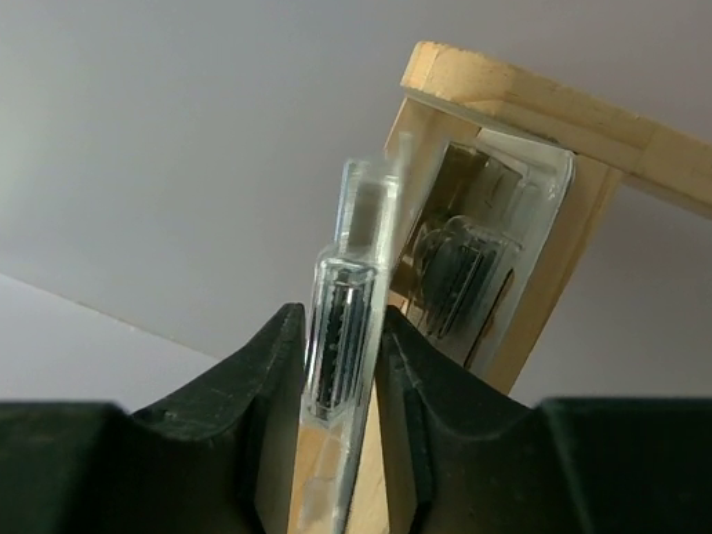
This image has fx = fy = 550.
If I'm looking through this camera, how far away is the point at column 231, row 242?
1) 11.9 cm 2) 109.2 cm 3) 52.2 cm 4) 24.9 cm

3) 52.2 cm

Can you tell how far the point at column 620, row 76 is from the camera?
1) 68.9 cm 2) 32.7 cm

2) 32.7 cm

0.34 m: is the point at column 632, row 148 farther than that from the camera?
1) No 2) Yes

1) No

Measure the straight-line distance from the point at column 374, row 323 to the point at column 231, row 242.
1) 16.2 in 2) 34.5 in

1) 16.2 in

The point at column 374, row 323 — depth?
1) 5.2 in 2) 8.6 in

1) 5.2 in

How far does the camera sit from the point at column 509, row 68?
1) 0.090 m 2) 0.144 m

2) 0.144 m

